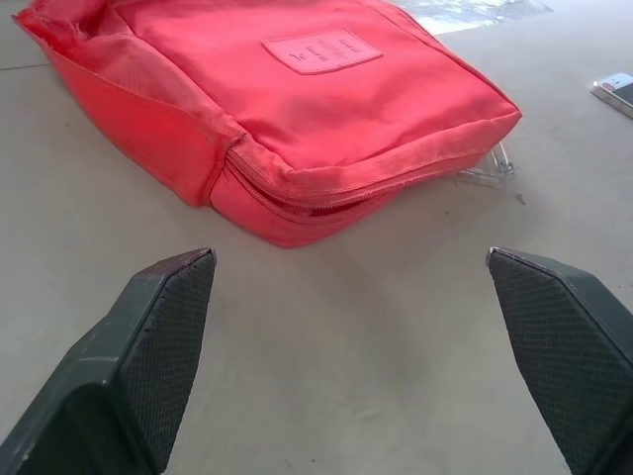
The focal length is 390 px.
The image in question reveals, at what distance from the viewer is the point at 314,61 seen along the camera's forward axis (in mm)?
214

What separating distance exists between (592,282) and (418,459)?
87mm

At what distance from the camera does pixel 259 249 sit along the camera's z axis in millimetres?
168

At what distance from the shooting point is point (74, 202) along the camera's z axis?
6.53 inches

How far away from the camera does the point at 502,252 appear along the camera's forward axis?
0.306 feet

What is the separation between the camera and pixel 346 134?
0.181 metres

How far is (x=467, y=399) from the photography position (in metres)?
0.142

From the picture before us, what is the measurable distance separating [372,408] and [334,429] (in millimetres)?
15

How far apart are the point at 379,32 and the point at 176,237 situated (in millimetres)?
190

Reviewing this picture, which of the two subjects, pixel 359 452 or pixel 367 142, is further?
pixel 367 142

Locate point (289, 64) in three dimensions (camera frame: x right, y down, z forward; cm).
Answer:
(-1.5, -9.4, 20.7)

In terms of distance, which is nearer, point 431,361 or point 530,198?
point 431,361

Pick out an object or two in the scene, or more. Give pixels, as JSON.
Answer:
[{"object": "clear plastic phone case", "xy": [486, 169]}]

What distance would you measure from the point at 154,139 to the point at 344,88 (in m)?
0.097

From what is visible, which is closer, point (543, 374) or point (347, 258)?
point (543, 374)

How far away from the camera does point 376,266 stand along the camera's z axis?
0.174m

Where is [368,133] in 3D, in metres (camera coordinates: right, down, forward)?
(0.024, -0.051, 0.184)

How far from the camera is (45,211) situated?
160mm
